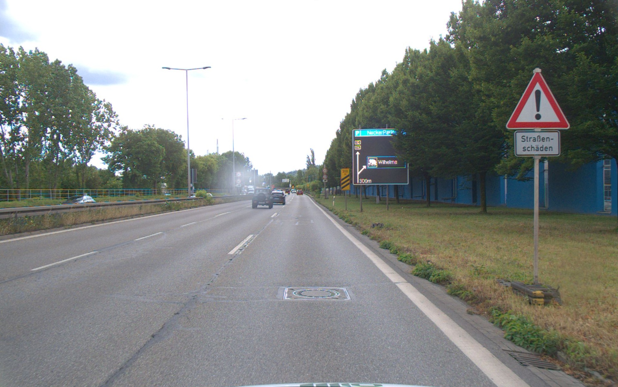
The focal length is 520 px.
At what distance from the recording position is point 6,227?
16.3 metres

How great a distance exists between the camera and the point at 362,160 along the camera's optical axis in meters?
34.7

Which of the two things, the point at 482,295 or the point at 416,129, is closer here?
the point at 482,295

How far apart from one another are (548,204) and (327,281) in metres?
27.7

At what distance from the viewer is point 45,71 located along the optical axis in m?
59.3

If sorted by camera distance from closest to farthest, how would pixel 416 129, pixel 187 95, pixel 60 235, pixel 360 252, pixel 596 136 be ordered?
pixel 360 252 → pixel 596 136 → pixel 60 235 → pixel 416 129 → pixel 187 95

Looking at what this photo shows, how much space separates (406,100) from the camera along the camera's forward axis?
28.3m

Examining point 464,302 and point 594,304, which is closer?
point 594,304

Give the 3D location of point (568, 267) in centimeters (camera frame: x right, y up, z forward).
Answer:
(450, -129, 919)

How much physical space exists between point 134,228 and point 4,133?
5184 centimetres

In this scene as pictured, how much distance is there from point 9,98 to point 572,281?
6986 cm

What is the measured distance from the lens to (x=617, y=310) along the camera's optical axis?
609 centimetres

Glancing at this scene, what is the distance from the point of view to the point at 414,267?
34.5 feet

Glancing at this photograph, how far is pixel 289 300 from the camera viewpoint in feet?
24.0

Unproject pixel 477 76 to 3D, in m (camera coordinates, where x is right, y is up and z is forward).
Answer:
(5.61, 3.70, 17.81)

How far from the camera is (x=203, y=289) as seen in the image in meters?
8.02

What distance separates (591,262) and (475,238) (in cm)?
544

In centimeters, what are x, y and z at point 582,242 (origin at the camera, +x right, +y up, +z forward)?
(651, -121, 1260)

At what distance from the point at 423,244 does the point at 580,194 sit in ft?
61.2

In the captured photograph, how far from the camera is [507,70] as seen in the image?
59.5 feet

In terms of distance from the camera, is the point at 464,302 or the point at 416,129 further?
the point at 416,129

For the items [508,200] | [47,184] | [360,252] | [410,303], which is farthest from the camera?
[47,184]

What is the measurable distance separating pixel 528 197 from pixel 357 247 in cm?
2464
